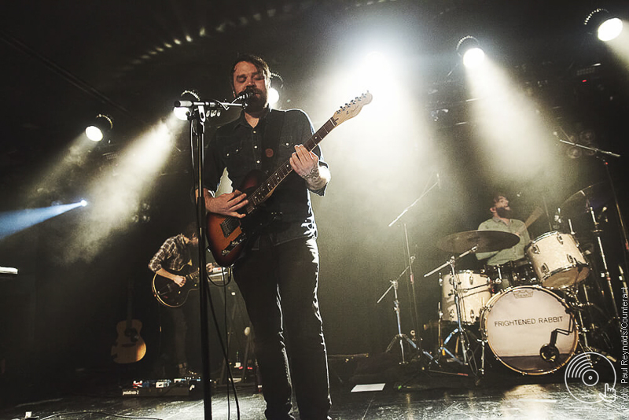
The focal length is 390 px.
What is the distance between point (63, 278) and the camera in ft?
20.5

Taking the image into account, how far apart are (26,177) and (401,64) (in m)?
5.82

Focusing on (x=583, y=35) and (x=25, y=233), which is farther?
(x=25, y=233)

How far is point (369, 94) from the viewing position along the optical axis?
2246mm

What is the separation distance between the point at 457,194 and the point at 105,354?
630 cm

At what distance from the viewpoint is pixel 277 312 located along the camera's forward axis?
2012mm

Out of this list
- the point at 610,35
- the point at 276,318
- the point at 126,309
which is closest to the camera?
the point at 276,318

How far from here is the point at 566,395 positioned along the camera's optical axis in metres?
2.96

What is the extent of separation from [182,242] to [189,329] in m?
1.48

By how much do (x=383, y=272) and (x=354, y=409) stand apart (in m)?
3.12

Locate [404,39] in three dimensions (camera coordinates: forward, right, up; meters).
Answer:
(4.72, 1.09, 2.07)

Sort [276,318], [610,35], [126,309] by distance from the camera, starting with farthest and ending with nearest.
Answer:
[126,309] → [610,35] → [276,318]

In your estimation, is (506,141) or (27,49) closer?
(27,49)

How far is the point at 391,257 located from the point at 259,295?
13.9 feet

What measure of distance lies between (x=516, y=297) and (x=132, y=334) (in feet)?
17.3

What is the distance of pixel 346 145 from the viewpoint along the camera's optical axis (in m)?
5.96

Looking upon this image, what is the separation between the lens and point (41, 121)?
5699mm

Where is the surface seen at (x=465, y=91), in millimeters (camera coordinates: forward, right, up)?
(5047, 1953, 1535)

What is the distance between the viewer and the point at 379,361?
5.10 metres

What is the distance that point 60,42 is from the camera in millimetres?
4480

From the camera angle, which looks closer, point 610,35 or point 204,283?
point 204,283

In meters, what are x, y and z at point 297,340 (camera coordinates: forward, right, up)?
(1.92, -0.08, -0.64)

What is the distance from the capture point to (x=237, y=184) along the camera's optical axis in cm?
231
